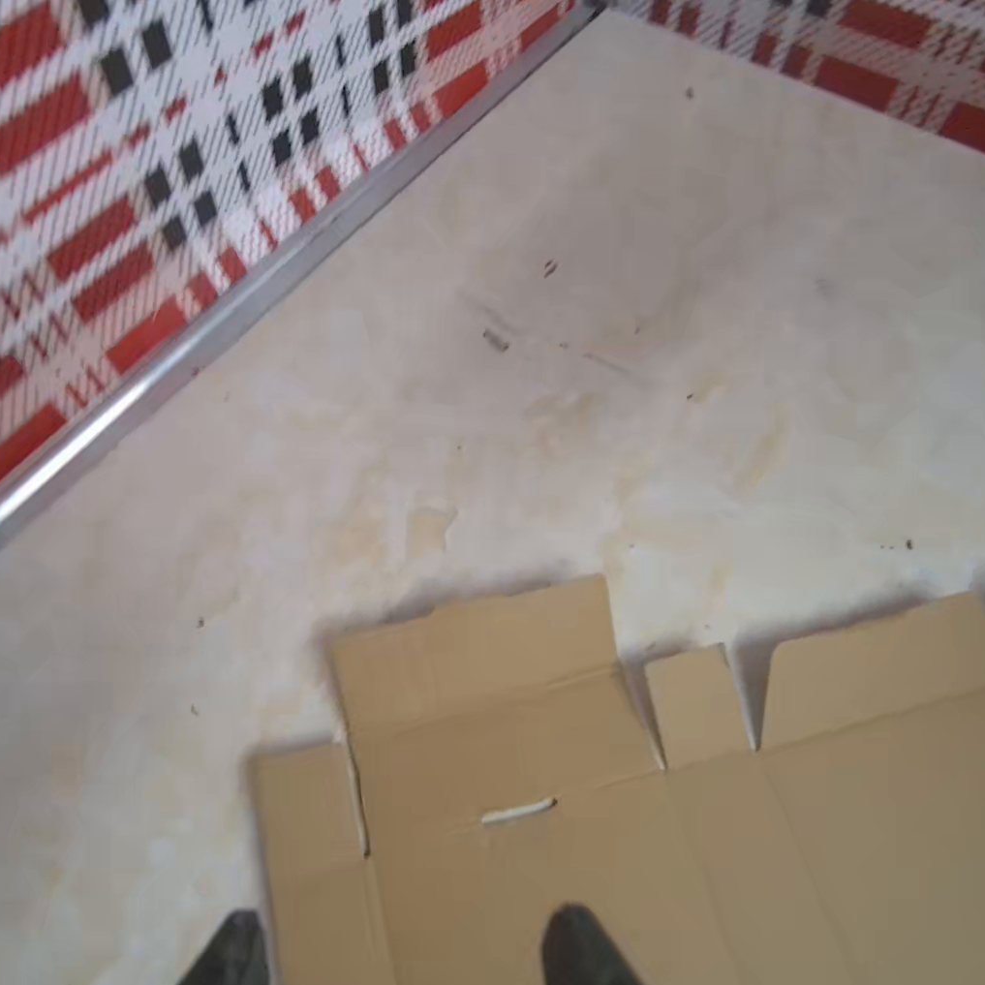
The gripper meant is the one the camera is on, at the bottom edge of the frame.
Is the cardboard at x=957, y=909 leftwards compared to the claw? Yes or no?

No.

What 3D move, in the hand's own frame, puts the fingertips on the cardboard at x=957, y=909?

Right 256 millimeters, then down 176 millimeters, then forward 139 millimeters.

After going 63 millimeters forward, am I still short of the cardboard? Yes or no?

Yes.

